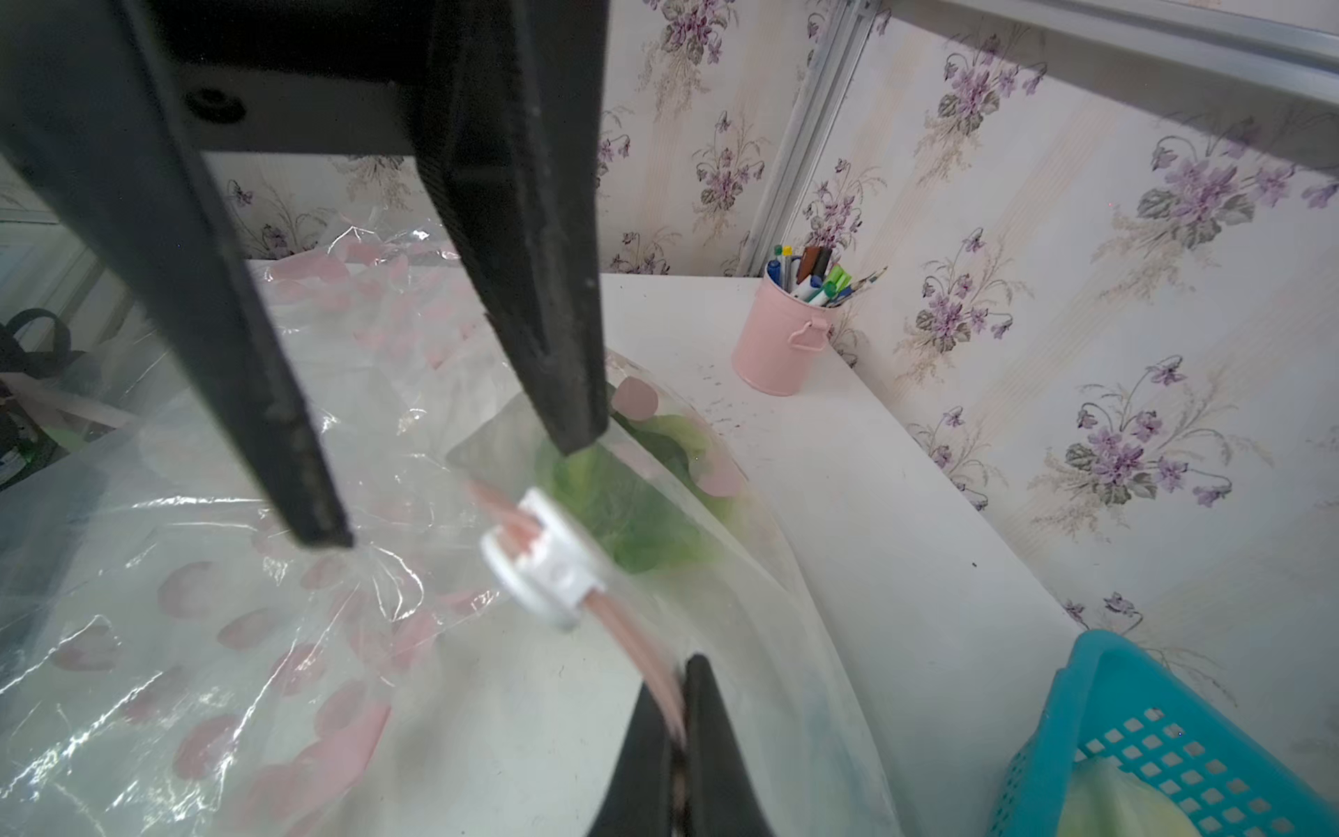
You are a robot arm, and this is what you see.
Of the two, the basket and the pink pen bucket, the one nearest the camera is the basket.
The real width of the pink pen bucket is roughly eight centimetres.
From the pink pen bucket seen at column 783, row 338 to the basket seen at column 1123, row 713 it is thirty-seven centimetres.
